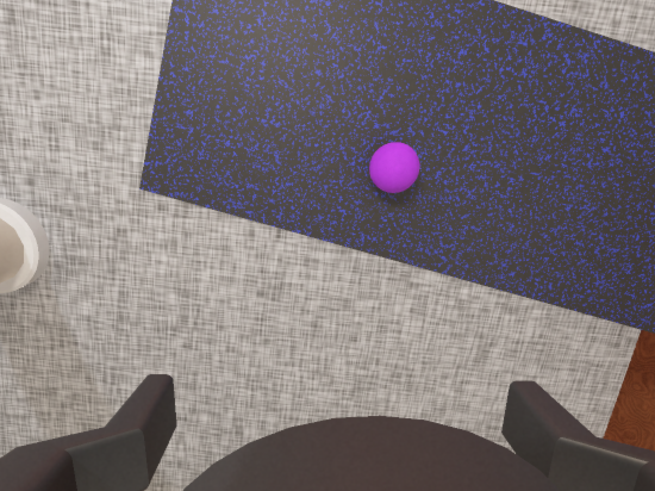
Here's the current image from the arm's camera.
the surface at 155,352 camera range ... 0.470 m
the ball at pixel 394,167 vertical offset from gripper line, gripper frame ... Up by 0.048 m
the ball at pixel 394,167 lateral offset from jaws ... Right by 0.064 m
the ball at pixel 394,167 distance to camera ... 0.369 m
